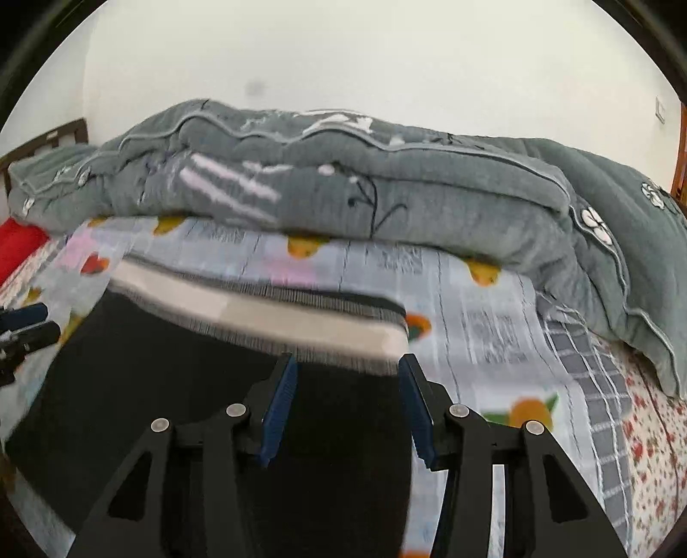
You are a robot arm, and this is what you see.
(1) The pants at (172, 386): more than 0.079 m from the lens or not?
Solution: yes
(2) How far is the waistband at (266, 318) from me, looking through this camera, in metres?
Solution: 0.179 m
(3) Distance of the spot at pixel (280, 245) from the lens, in metres?
Solution: 0.337 m
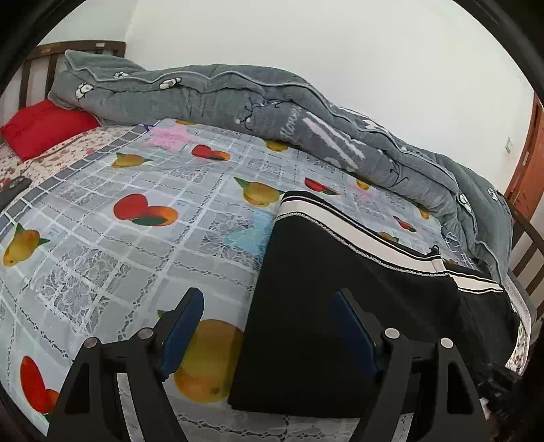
(4) The grey quilt at (238, 102): more than 0.7 m from the lens or not?
Solution: no
(5) How far is the fruit-print sheet at (136, 211) from me, looking through this camera, in metres?
Solution: 0.205 m
(6) Distance of the spot at pixel (135, 288) from the lens, in metres?
Solution: 0.138 m
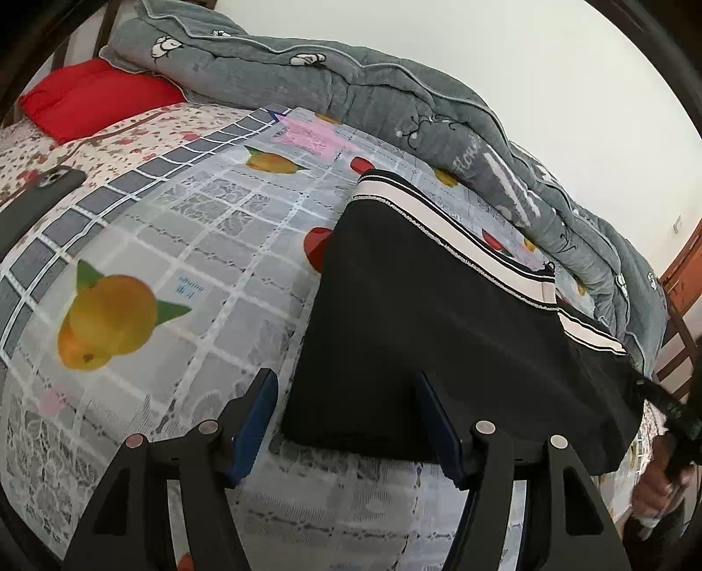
(7) The pants at (438, 351): more than 0.08 m from the lens or not?
Solution: yes
(8) How far is the spot at pixel (390, 242) from me, looking through this camera, in metres?
Solution: 0.195 m
(9) Distance of the spot at pixel (367, 391) from the lens, in metres?
Solution: 0.117 m
